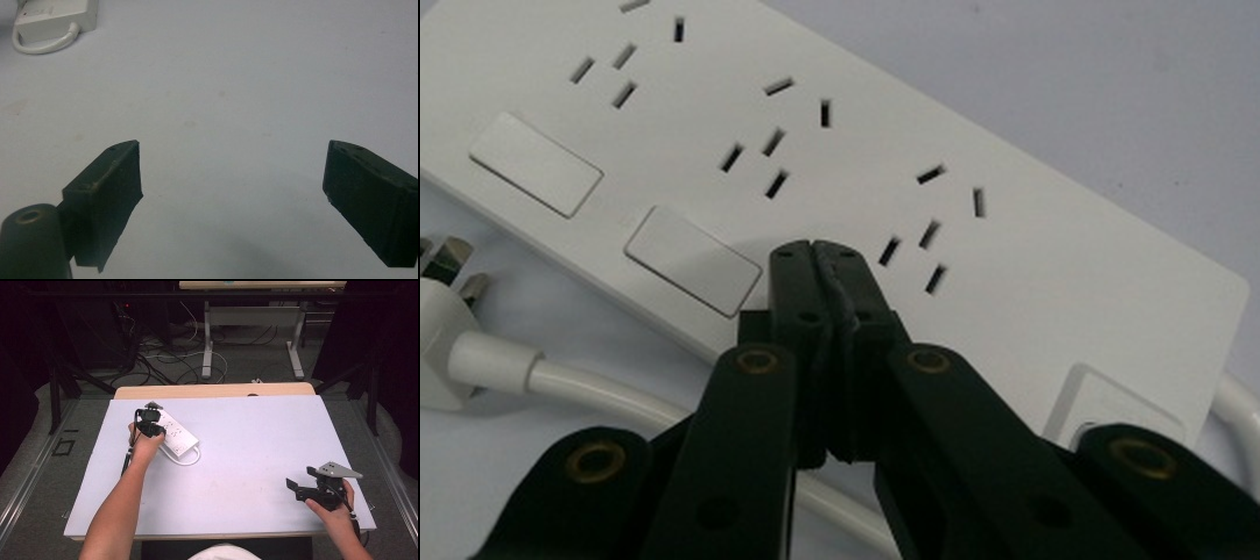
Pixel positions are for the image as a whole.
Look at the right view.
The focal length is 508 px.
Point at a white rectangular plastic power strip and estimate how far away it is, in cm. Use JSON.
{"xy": [797, 152], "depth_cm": 12.3}
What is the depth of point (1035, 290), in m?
0.118
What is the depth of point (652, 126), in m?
0.122
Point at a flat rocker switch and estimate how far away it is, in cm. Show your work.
Location: (696, 260)
Edge pixels: (640, 226), (746, 295)
Size in pixels = sqrt((746 - 640)^2 + (295 - 226)^2) = 126 px
Real size: about 2.9 cm
Depth = focal length * real size / size in pixels = 508 * 2.9 / 126 = 11.7 cm
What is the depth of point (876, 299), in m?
0.084
